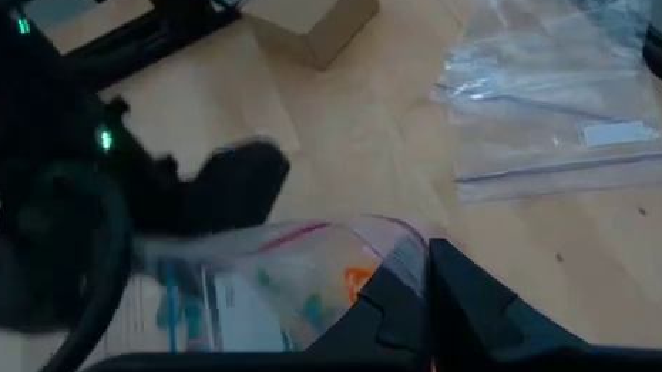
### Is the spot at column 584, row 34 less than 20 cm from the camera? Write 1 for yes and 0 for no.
0

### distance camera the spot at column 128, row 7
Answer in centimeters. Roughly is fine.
65 cm

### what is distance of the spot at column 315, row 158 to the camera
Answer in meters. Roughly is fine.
0.44 m

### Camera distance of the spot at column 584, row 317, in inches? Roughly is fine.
12 in

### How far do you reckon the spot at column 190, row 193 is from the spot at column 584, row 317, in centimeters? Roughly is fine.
26 cm

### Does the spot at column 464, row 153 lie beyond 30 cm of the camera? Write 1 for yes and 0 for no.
1

